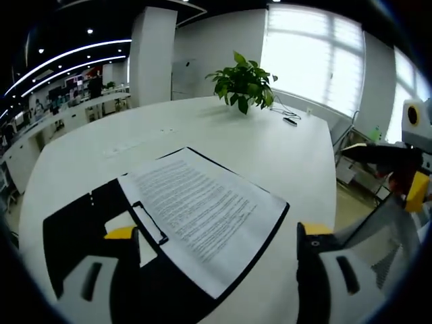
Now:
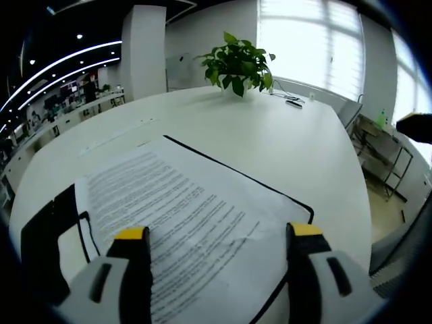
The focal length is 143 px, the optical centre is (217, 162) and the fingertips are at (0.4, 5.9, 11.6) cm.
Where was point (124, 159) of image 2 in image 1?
[161, 164]
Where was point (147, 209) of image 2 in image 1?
[190, 197]
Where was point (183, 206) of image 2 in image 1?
[214, 197]
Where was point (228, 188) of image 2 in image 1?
[238, 188]
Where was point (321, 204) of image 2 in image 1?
[300, 203]
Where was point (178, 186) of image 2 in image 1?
[208, 185]
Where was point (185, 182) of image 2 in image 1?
[212, 183]
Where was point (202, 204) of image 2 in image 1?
[224, 196]
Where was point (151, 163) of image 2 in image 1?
[185, 168]
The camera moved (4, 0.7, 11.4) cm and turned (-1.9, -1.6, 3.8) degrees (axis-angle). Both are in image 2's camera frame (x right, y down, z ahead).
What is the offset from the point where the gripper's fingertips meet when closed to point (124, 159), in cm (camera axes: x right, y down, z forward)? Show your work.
In image 1: (161, 164)
Lens distortion: too large to triangulate
Depth by eye ≈ 21.4 cm
Right of the camera ≈ -16.5 cm
Down from the camera ≈ -0.4 cm
Offset = (right, down, depth) - fingertips = (-16.5, -0.4, 21.4) - (0.4, 5.9, 11.6) = (-16.9, -6.3, 9.8) cm
Between the fingers? no
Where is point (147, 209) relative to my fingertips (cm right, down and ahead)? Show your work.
In image 1: (190, 197)
Lens distortion: too large to triangulate
Depth by eye ≈ 13.7 cm
Right of the camera ≈ -7.7 cm
Down from the camera ≈ 5.2 cm
Offset = (right, down, depth) - fingertips = (-7.7, 5.2, 13.7) - (0.4, 5.9, 11.6) = (-8.1, -0.7, 2.1) cm
Between the fingers? no
